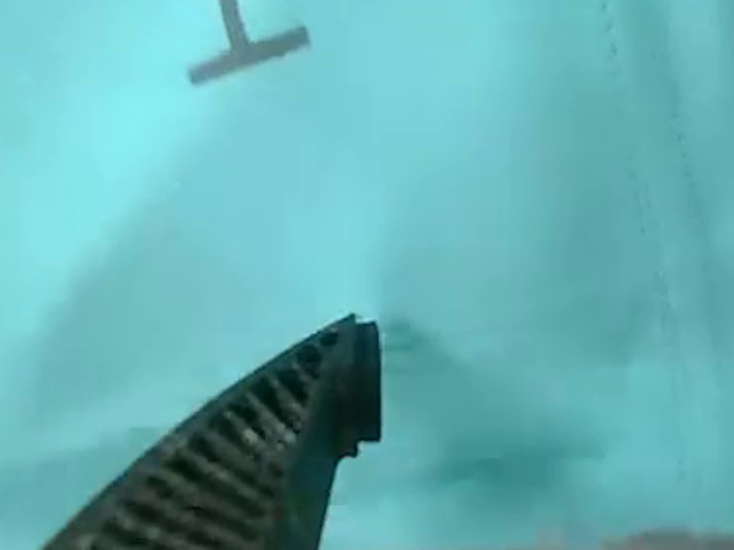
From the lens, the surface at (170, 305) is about 6.1 inches away.
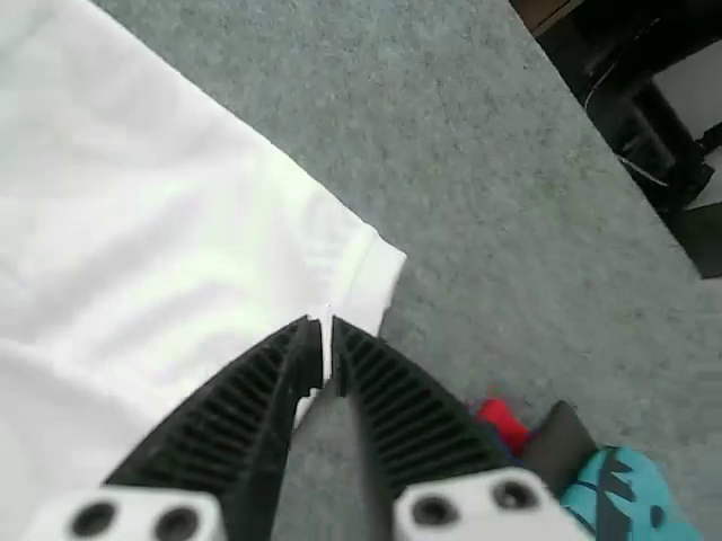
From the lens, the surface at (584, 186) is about 13.8 inches away.
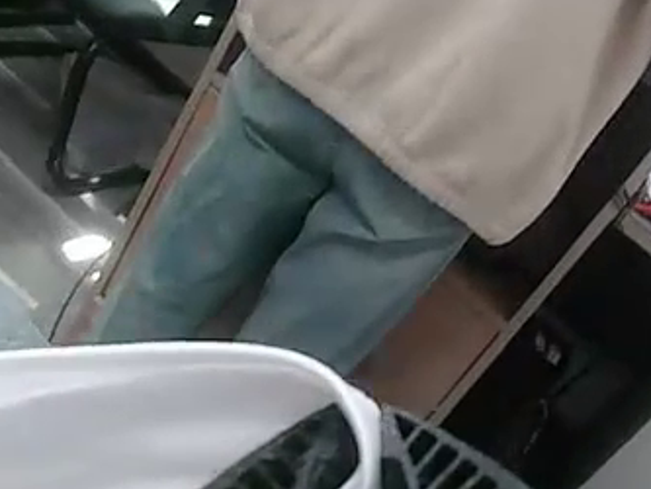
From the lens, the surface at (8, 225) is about 69.9 inches away.
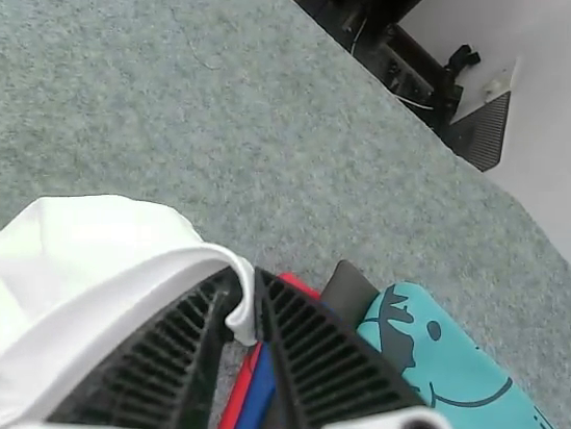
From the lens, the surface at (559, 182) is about 36.5 inches away.
